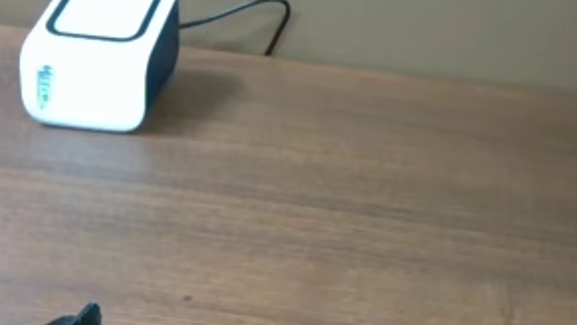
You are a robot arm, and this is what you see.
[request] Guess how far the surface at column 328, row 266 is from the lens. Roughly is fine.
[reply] About 38 cm.
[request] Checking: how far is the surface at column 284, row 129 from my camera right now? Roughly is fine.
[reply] About 52 cm.
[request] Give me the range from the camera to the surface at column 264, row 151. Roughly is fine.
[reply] About 49 cm.
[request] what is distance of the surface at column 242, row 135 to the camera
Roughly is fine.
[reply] About 51 cm.
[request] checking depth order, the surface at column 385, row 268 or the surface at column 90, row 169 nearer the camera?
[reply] The surface at column 385, row 268.
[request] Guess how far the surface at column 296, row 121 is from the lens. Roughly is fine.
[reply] About 53 cm.
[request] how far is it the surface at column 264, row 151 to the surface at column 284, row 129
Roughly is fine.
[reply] About 4 cm.
